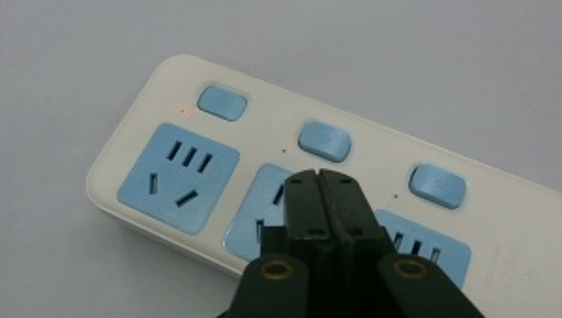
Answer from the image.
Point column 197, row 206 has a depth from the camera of 5.5 inches.
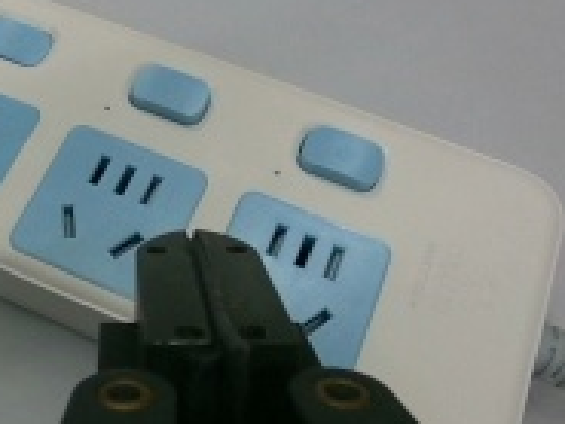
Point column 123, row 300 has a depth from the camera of 5.3 inches.
